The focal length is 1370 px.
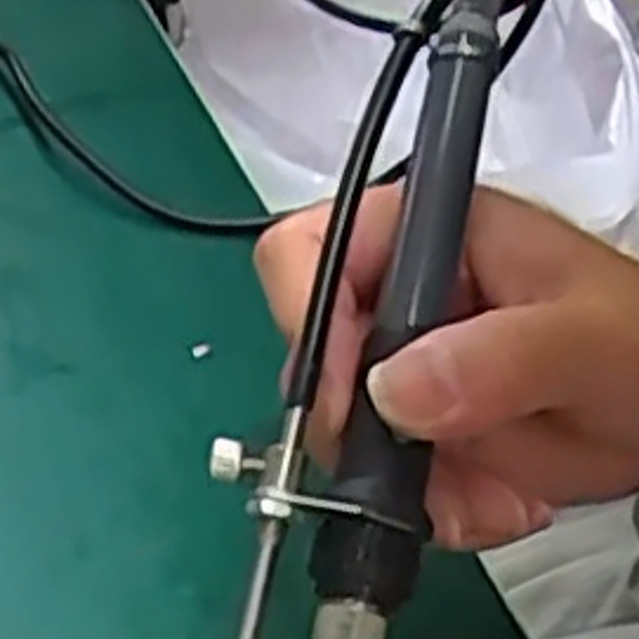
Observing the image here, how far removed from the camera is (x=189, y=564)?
33.6 centimetres

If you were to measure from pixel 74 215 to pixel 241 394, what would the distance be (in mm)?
99

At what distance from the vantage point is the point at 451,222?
10.96 inches

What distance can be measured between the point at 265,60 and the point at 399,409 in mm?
707

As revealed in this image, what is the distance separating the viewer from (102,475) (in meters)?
0.357

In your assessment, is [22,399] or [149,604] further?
[22,399]

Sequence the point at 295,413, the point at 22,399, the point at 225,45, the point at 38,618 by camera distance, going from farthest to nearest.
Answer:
1. the point at 225,45
2. the point at 22,399
3. the point at 38,618
4. the point at 295,413

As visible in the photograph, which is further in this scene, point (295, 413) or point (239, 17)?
point (239, 17)

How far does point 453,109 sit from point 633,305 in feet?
0.174

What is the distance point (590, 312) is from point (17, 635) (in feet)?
0.497

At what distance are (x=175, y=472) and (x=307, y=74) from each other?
0.616 metres

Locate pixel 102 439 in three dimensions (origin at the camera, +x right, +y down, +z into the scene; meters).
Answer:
(-0.059, 0.032, 0.367)

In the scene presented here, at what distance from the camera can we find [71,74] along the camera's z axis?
507 millimetres

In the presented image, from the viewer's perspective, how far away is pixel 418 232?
0.276 meters

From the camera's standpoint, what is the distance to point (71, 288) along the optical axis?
41.3 cm

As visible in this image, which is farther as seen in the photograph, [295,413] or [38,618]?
[38,618]

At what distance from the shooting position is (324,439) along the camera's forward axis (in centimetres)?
26.0

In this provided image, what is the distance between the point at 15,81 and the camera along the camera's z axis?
49.2 cm

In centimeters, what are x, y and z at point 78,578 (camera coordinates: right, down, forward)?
(-5.9, 6.4, 33.1)

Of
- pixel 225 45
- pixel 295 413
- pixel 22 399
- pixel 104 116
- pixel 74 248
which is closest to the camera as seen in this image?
pixel 295 413

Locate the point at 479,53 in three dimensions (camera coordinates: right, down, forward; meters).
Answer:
(0.033, -0.054, 0.288)

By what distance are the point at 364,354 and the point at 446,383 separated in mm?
19

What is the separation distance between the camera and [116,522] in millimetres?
346
